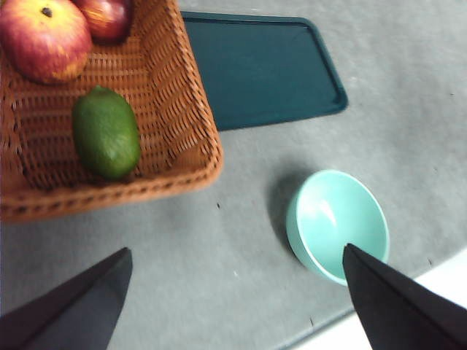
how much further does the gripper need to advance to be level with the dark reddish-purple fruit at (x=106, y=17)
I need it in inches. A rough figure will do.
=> 9 in
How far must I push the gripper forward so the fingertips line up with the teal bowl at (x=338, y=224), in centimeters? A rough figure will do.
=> 26 cm
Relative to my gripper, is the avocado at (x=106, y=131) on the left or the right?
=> left
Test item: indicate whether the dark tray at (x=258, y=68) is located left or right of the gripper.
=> right
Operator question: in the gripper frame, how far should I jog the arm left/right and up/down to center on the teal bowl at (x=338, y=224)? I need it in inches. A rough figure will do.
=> 5 in right, 5 in down
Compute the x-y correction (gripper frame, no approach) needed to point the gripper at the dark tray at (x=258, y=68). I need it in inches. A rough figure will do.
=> 1 in right, 2 in up
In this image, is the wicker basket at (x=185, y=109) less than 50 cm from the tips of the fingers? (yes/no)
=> yes
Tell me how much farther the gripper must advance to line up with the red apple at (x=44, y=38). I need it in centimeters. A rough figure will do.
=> 18 cm
